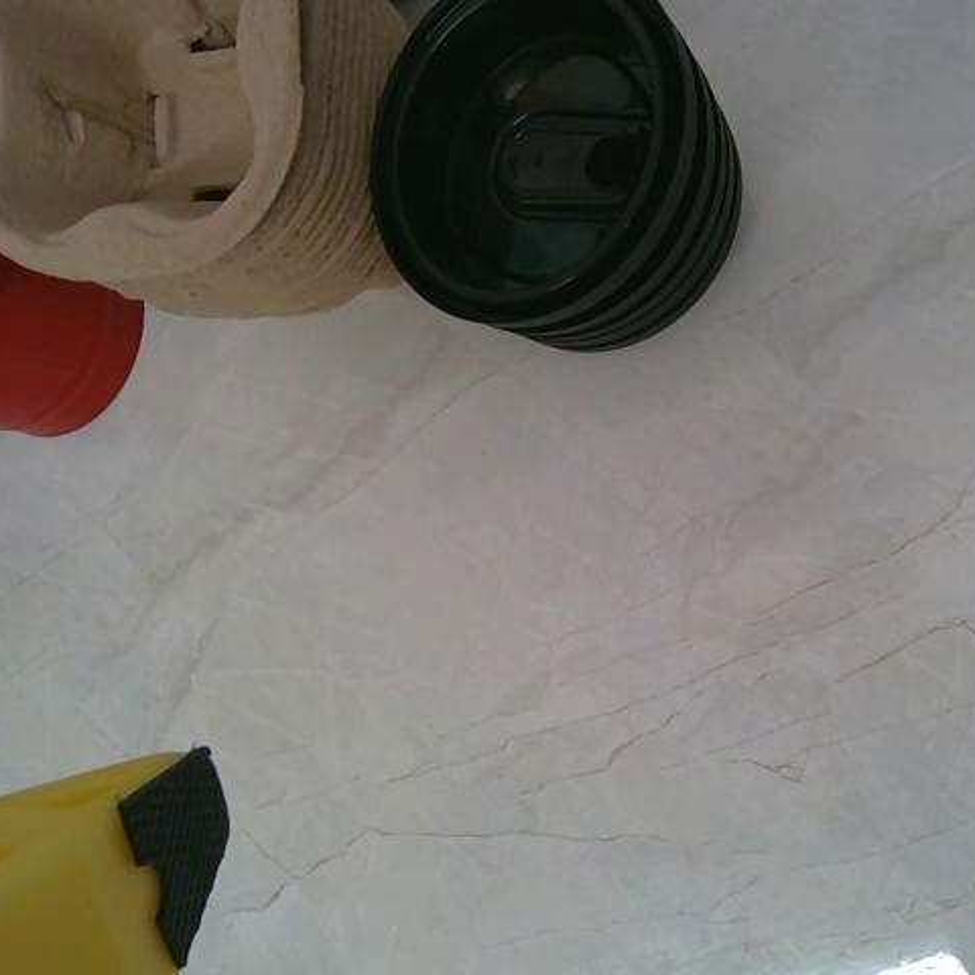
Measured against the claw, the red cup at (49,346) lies left.
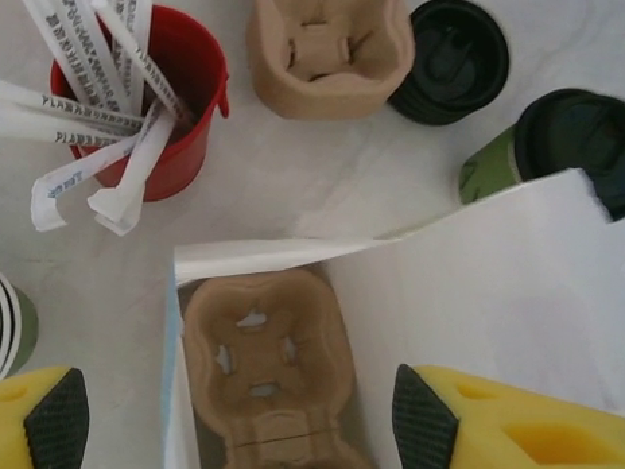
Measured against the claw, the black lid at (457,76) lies right.
